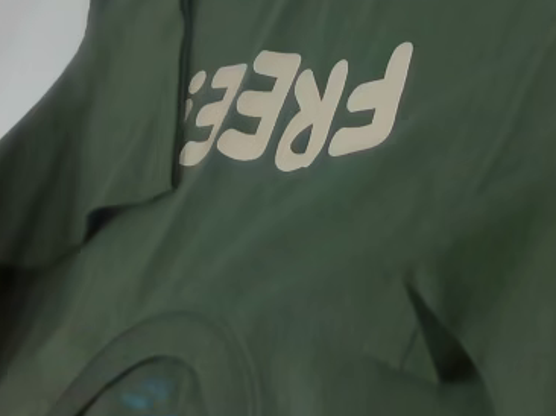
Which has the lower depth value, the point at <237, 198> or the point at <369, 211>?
The point at <369, 211>
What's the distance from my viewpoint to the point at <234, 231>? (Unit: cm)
39.3cm
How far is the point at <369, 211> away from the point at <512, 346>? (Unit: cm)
9.4cm
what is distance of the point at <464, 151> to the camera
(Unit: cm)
30.1cm
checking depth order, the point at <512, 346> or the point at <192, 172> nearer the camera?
The point at <512, 346>
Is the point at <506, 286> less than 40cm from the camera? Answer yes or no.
Yes
